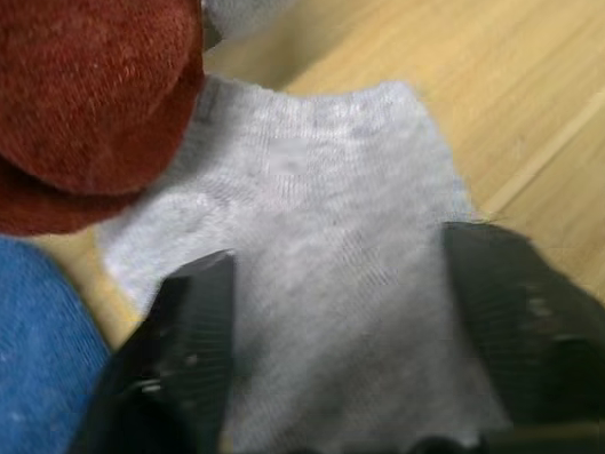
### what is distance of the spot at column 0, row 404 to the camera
4.1 in

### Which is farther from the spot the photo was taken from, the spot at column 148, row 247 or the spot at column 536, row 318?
the spot at column 148, row 247

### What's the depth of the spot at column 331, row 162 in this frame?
4.6 in

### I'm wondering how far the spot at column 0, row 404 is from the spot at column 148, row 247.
1.9 in

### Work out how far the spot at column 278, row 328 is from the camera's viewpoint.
3.9 in

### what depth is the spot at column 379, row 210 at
4.5 in

